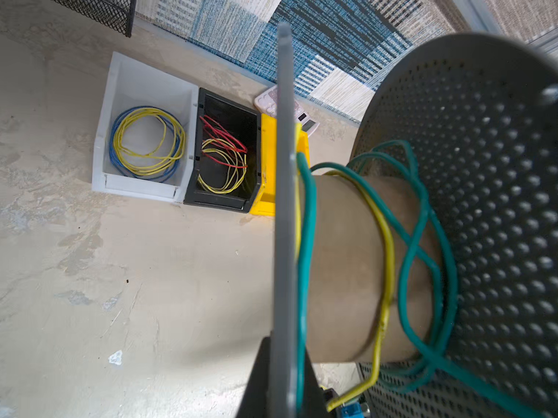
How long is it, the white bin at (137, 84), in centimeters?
18.7 cm

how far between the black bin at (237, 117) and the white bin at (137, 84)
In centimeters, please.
16.6 cm

